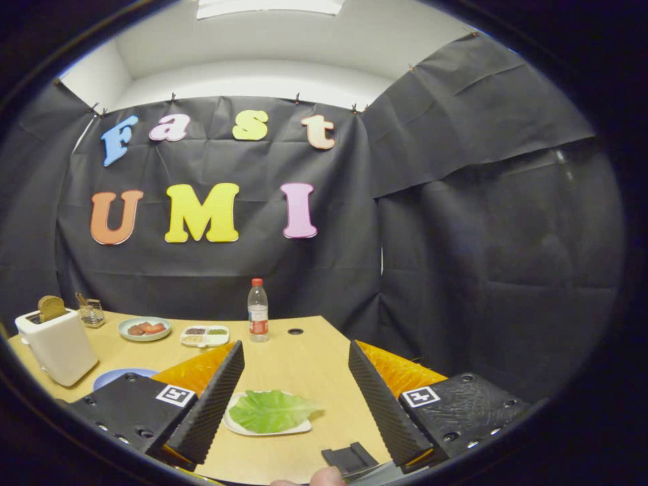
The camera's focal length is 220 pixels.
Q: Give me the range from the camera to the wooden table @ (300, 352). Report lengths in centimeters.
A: 54.3 centimeters
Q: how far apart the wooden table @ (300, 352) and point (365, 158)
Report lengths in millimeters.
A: 1159 millimeters
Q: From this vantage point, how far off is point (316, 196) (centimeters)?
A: 109.8 centimeters
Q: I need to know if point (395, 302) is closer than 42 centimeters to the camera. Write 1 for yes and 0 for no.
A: 0
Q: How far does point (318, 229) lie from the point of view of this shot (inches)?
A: 43.4 inches
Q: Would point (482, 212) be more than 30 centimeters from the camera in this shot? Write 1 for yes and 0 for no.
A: 1
